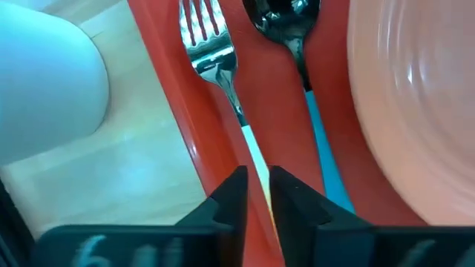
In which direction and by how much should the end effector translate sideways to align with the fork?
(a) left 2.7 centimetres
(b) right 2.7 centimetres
a

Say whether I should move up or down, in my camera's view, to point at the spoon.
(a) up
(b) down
a

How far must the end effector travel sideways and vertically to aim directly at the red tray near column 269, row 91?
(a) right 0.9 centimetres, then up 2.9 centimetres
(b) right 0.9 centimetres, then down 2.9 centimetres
a

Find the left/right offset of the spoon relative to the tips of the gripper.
Right 1.5 centimetres.

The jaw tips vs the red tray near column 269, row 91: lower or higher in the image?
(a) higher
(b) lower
b

